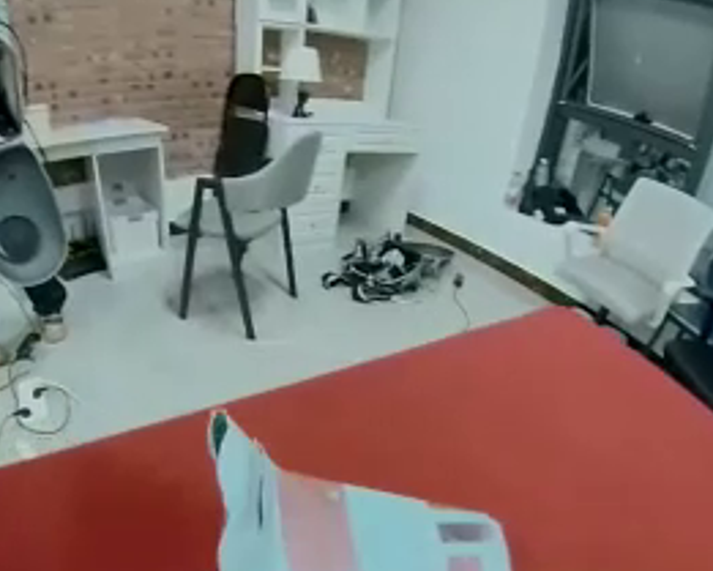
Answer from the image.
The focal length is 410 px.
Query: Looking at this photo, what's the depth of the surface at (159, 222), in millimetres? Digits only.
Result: 1999
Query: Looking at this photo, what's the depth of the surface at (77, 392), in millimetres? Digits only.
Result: 1154
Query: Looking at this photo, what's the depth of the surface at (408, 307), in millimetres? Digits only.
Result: 2102
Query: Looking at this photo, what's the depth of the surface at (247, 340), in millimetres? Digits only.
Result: 1606
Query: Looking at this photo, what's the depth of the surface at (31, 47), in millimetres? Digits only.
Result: 1584
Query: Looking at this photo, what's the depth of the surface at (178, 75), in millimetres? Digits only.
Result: 2168
